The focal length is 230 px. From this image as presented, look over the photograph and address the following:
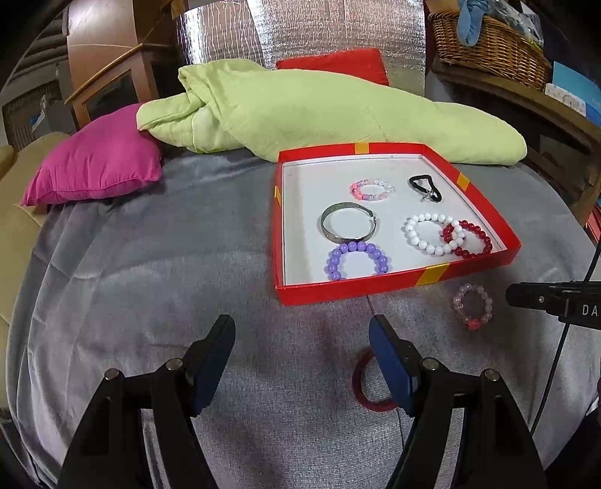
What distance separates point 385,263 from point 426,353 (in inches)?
3.59

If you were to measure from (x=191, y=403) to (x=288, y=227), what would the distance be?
8.71 inches

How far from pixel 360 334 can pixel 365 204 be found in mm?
166

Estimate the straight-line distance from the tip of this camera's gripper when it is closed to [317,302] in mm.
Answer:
67

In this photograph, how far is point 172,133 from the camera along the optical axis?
33.8 centimetres

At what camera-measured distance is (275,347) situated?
0.17m

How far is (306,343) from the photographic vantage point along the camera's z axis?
17.0 cm

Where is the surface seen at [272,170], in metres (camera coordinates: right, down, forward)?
(-0.047, -0.153, 0.379)

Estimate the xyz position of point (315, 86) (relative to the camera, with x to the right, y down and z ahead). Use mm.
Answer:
(26, -290, 310)

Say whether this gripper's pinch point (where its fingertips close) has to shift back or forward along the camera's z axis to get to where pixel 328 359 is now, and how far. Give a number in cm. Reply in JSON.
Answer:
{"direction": "forward", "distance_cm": 2.8}

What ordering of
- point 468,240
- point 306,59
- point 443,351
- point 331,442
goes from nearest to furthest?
1. point 331,442
2. point 443,351
3. point 468,240
4. point 306,59

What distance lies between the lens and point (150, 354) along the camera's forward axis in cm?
16.7

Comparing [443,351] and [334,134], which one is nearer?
[443,351]

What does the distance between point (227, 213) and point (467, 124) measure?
48.6 centimetres

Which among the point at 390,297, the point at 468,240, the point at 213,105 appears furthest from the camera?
the point at 213,105

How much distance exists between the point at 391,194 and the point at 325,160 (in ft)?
0.45

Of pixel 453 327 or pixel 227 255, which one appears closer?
pixel 453 327

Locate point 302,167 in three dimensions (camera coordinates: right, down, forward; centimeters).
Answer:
(0.4, -14.8, 35.7)

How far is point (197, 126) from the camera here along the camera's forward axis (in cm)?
33.3

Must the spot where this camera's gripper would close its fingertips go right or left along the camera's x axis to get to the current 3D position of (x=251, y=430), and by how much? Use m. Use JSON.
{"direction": "left", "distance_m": 0.034}

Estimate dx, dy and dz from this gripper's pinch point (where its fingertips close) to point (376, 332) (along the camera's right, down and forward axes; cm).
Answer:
(3.8, 0.2, -2.6)

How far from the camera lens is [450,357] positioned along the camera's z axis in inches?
5.51

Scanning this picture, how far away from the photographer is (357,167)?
338 millimetres

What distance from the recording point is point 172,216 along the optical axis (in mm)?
326

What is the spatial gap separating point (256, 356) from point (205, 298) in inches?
3.17

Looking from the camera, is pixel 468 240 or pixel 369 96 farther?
pixel 369 96

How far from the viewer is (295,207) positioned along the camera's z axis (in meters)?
0.29
